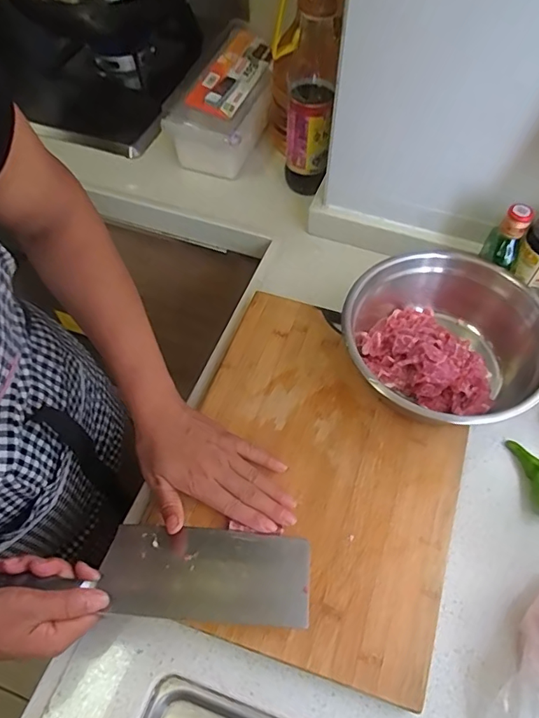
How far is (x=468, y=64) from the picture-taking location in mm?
718

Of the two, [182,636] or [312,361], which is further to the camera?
[312,361]

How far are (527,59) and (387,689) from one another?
30.67 inches

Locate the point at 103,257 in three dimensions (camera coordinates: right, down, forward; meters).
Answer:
(-0.145, -0.086, 0.434)

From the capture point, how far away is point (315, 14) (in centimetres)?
57.5

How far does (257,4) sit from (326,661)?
1132mm

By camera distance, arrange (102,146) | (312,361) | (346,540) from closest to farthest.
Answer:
(346,540), (312,361), (102,146)

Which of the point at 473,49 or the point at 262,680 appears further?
the point at 473,49

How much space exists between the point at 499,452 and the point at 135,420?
1.242ft

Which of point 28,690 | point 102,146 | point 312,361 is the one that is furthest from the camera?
point 28,690

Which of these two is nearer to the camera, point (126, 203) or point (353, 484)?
point (353, 484)

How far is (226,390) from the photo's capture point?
1.746ft

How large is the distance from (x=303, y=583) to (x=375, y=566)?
0.241 feet

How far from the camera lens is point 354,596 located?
405mm

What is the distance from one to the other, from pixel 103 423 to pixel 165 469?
0.670ft

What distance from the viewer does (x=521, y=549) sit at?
43.6 cm

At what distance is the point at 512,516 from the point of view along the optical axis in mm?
461

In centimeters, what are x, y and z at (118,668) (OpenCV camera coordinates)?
(-13.1, 26.8, 39.0)

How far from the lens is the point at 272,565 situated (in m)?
0.404

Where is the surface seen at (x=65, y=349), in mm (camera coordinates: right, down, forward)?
(-211, -8, 505)

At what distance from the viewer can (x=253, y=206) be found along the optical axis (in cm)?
73.8

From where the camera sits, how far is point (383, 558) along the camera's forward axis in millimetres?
423

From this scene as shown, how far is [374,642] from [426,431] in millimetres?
214
